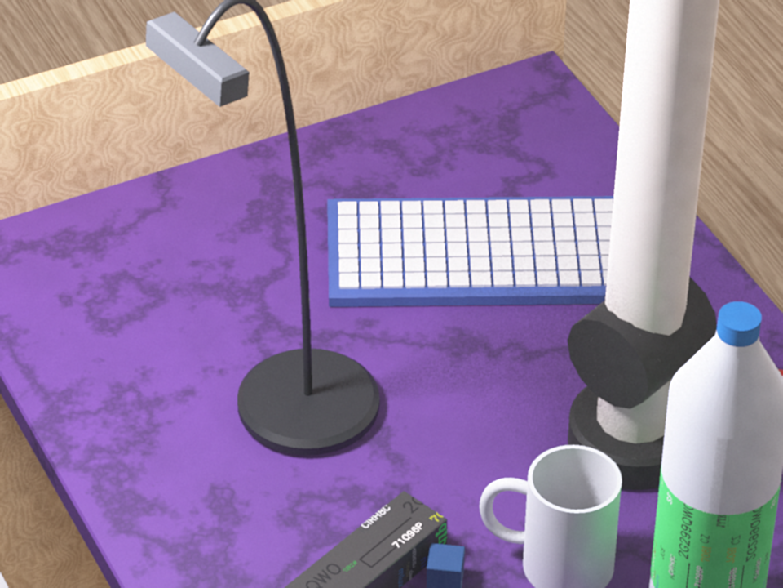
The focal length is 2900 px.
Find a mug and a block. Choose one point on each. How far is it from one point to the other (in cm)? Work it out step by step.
Mug: at (564, 518), depth ≈ 219.0 cm
Block: at (445, 566), depth ≈ 223.9 cm
Difference in the image plane ≈ 9.8 cm
Depth difference = 223.9 - 219.0 = 4.9 cm
Total distance = √(difference in the image plane² + depth difference²) = √(9.8² + 4.9²) = 11.0 cm
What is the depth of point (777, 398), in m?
2.06
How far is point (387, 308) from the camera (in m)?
2.49
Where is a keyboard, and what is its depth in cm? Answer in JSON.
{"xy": [468, 251], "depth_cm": 252.9}
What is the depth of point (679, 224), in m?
2.18
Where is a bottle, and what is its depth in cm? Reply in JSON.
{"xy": [721, 462], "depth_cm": 207.1}
